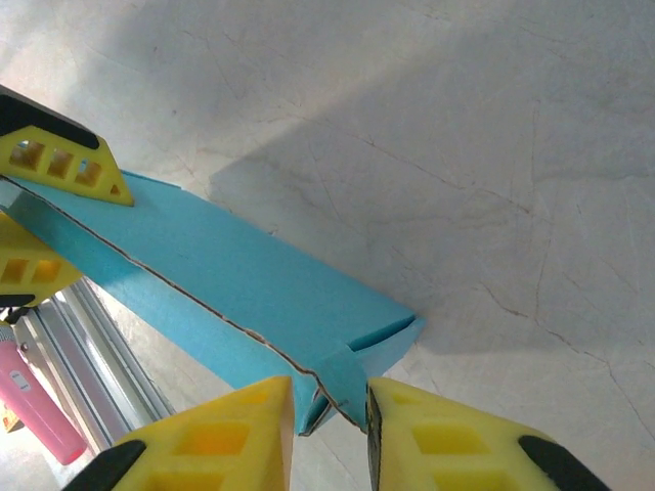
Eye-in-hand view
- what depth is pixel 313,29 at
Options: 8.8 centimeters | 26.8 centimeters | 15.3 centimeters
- 26.8 centimeters
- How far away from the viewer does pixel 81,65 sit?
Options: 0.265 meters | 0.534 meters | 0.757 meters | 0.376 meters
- 0.376 meters
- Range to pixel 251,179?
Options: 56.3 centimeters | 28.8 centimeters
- 28.8 centimeters
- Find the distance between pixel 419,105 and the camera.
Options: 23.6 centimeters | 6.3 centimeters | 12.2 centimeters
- 23.6 centimeters
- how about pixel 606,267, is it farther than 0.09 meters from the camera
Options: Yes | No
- Yes
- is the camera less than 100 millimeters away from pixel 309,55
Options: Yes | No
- No
